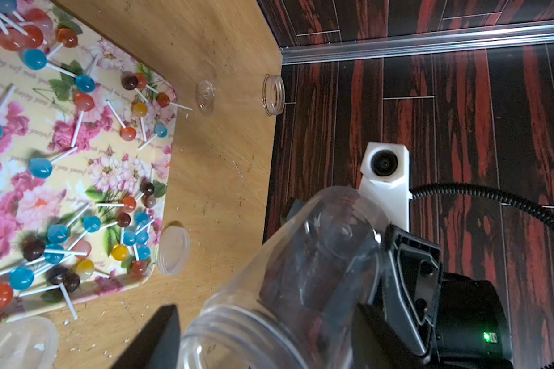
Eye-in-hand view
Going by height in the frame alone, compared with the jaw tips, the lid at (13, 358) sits lower.
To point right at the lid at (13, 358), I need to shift 0.179m left and 0.135m down.
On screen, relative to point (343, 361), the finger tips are higher.
